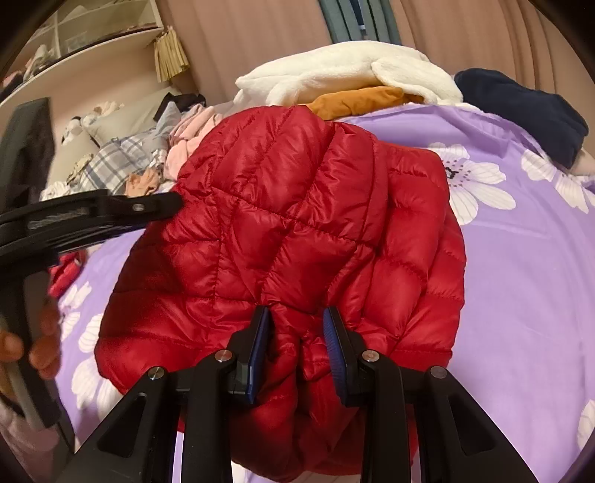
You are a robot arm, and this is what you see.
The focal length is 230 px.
Along the camera's viewing axis, pixel (355, 311) is 11 cm out.
Relative to the camera, pixel (128, 269) sits at a depth of 13 cm.
Pixel (342, 287) is at a depth of 11 cm.
Looking through the camera, pixel (420, 250) is about 11 cm away.
Of pixel (348, 147) and pixel (193, 190), the one in front from the camera's view is pixel (348, 147).
From where the picture was taken, pixel (427, 178) is about 13 cm away.
